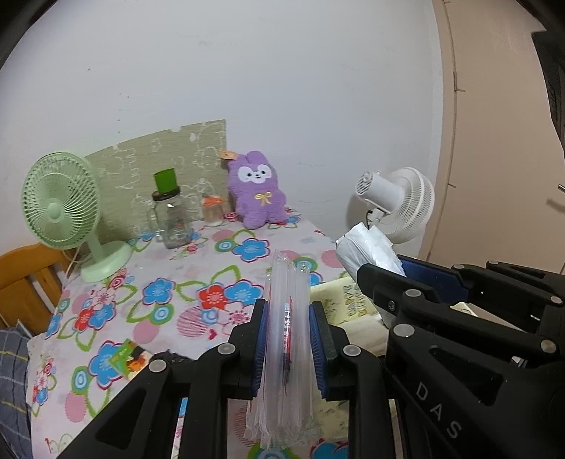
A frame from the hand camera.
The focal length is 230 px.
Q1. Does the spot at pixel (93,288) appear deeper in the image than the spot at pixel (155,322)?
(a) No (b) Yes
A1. b

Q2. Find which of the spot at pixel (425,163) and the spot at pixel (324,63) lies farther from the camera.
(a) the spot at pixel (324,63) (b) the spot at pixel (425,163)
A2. b

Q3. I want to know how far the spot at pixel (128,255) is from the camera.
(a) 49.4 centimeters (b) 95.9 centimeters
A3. a

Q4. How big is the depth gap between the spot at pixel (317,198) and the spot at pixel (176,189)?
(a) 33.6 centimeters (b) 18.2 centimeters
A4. a

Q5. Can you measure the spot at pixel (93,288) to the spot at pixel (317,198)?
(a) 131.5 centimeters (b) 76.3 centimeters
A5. b

